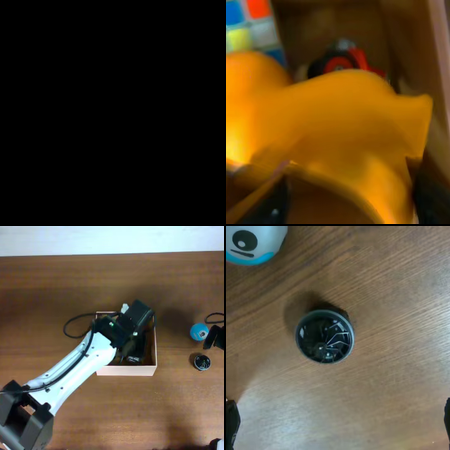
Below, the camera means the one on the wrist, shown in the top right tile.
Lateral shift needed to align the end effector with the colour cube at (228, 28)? left by 0.088 m
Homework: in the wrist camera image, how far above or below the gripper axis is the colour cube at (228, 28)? up by 0.064 m
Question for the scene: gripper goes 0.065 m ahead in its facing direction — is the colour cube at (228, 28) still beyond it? yes
